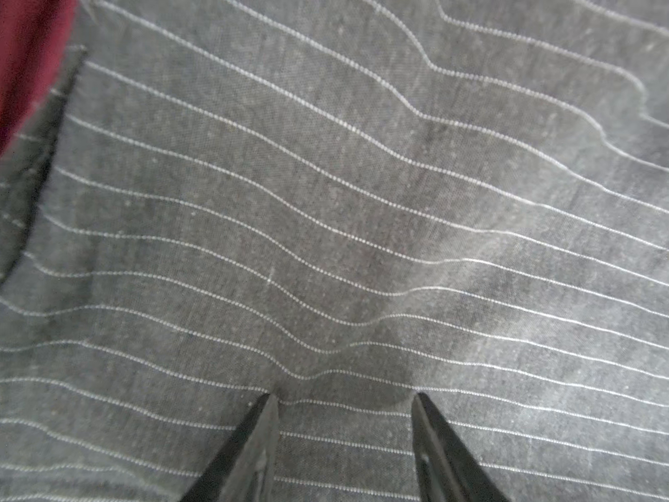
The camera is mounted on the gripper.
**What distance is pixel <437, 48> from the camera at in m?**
0.082 meters

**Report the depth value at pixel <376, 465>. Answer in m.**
0.102 meters

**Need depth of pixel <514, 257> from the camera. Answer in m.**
0.096 meters

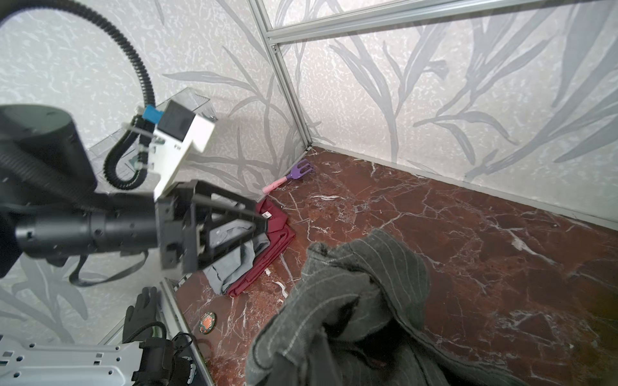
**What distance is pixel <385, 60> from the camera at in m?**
0.524 meters

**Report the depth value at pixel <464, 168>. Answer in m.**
0.570 meters

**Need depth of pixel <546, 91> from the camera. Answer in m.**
0.379 meters

